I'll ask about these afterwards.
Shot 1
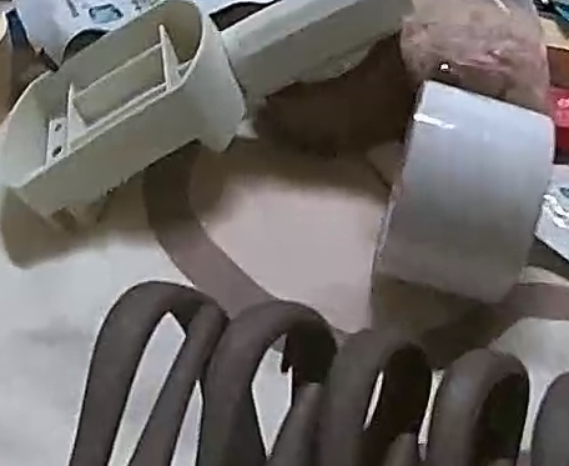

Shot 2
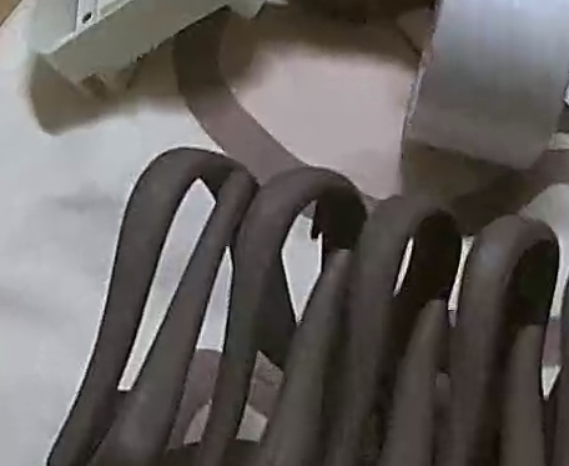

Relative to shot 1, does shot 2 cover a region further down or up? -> down
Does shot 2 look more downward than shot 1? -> yes
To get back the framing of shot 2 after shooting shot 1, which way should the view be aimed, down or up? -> down
